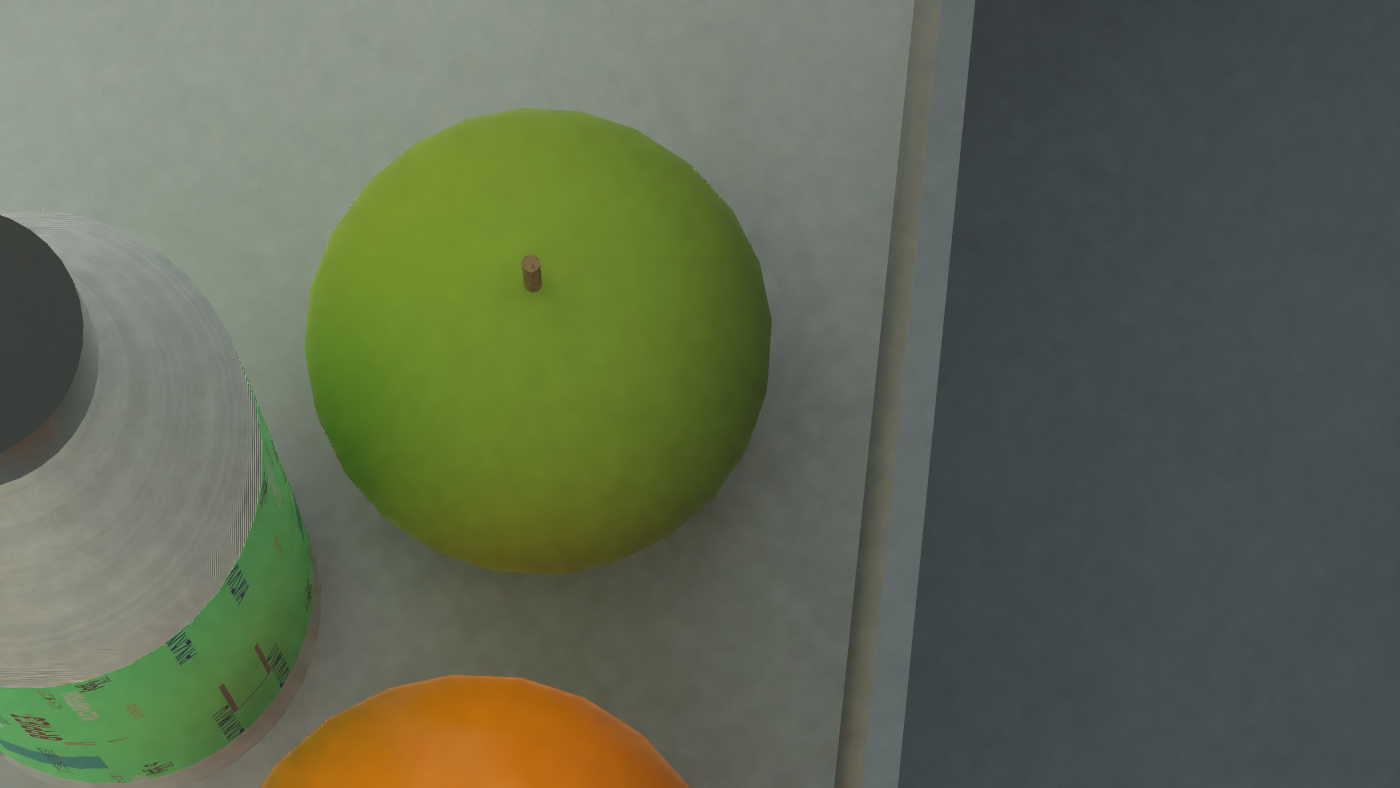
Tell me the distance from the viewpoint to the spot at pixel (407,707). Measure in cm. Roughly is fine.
55 cm.

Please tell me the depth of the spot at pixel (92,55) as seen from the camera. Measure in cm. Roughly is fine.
63 cm.

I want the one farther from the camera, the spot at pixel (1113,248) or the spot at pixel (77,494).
The spot at pixel (1113,248).

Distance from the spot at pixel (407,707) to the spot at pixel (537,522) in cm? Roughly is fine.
3 cm.

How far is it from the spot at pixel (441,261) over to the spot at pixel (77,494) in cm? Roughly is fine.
10 cm.

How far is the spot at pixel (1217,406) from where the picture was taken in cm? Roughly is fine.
61 cm.

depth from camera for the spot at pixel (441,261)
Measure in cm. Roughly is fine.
56 cm.

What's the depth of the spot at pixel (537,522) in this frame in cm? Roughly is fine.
56 cm.

